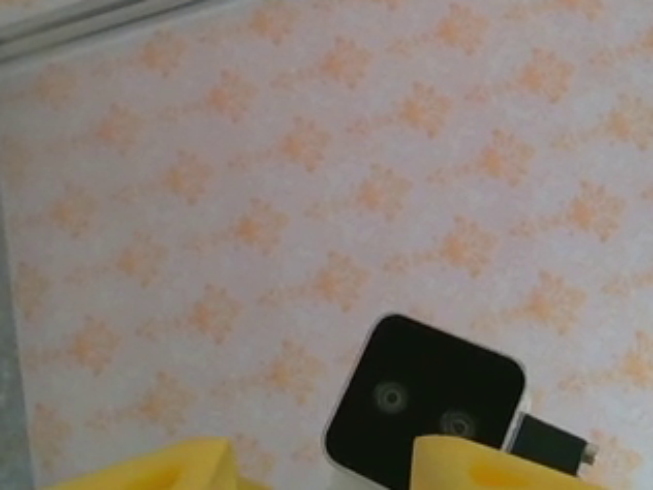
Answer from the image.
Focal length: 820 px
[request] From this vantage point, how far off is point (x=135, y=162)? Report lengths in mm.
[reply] 829 mm
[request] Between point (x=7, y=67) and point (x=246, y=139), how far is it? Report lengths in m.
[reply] 0.284 m
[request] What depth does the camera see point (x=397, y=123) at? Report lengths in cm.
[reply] 79.5 cm
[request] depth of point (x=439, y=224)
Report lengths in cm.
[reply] 76.9 cm
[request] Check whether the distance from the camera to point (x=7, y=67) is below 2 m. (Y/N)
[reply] Y
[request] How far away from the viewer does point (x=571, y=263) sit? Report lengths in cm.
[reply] 74.5 cm
